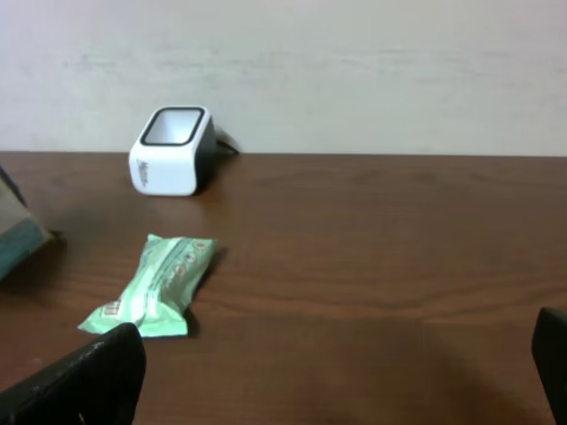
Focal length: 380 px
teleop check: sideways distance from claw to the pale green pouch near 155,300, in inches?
It comes to 5.1 in left.

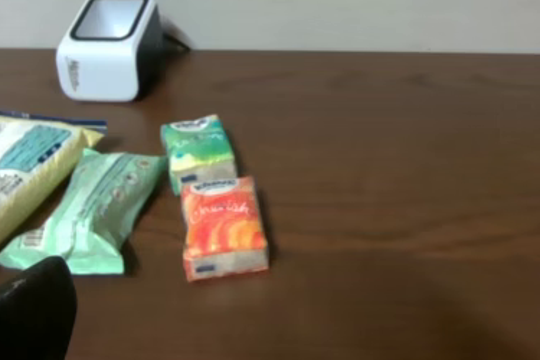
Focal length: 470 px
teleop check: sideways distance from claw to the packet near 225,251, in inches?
It comes to 1.8 in left.

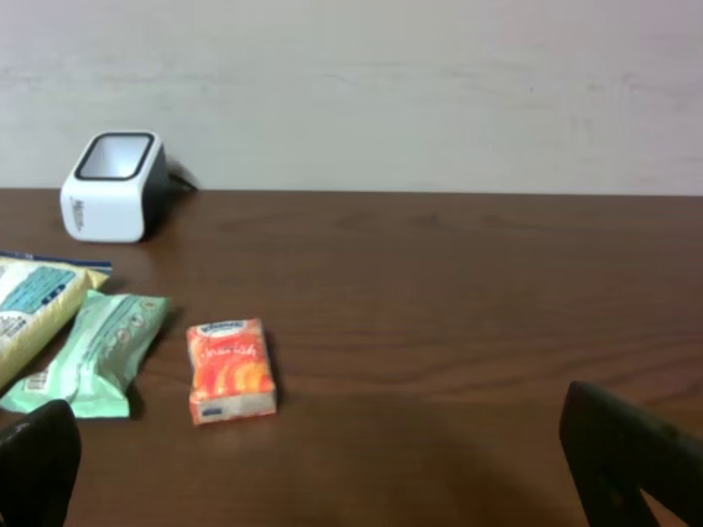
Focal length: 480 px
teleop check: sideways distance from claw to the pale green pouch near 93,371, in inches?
It comes to 5.3 in left.

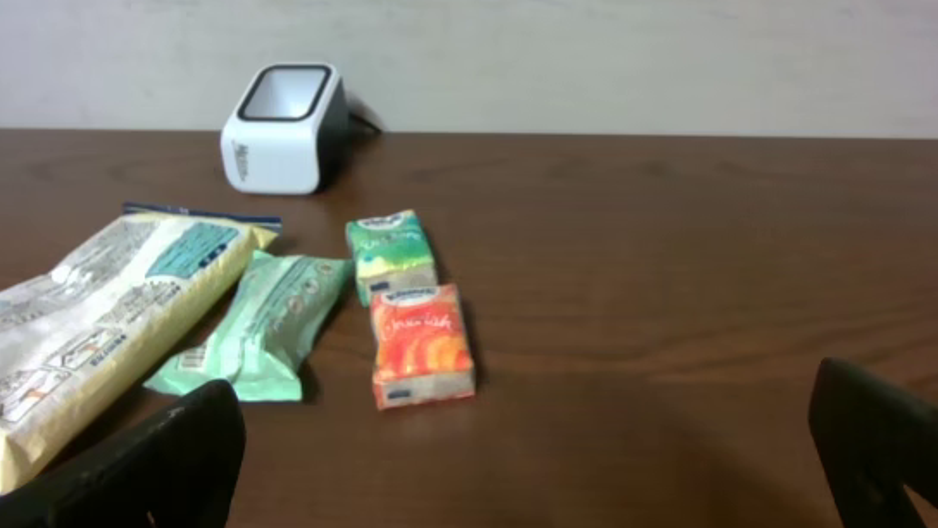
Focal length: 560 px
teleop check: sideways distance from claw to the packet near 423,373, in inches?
It comes to 1.8 in left.

